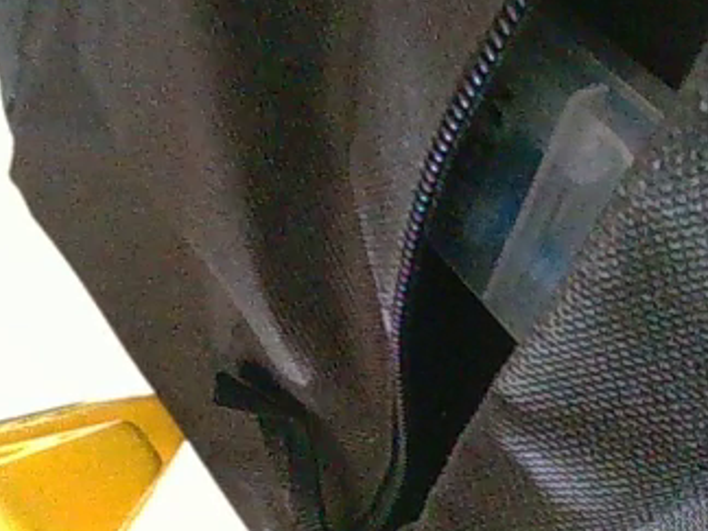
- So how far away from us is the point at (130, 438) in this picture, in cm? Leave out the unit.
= 19.3
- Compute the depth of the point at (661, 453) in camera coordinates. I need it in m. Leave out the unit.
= 0.103
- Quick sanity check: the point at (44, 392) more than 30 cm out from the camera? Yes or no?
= Yes
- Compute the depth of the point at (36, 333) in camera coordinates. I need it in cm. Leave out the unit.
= 56.0
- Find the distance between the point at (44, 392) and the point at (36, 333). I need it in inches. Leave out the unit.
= 1.7
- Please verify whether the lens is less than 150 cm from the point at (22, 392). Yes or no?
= Yes
